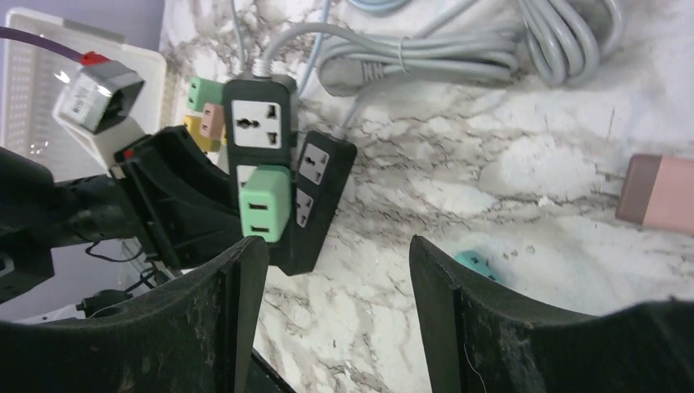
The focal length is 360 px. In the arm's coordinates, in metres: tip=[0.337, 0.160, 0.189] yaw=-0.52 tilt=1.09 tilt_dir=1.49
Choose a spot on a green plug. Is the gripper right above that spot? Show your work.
Green plug: pixel (205, 89)
Spot straight below the gripper: (483, 231)
Error right in the picture ≈ -0.308 m
Error up in the picture ≈ 0.174 m
Picture right, in the arm's axes = (cos(yaw), sin(yaw)) = (cos(-0.52), sin(-0.52)) = (0.868, -0.497)
Picture up, in the arm's axes = (-sin(yaw), cos(yaw)) = (0.497, 0.868)
Move = error right · picture right + error up · picture up = -0.308 · (0.868, -0.497) + 0.174 · (0.497, 0.868) = (-0.181, 0.304) m
New position = tip + move = (0.337, 0.160) + (-0.181, 0.304) = (0.156, 0.464) m
Length of the move = √((-0.181)² + 0.304²) = 0.354 m
Lined up (within 0.02 m)? 0.354 ≥ 0.02, so no
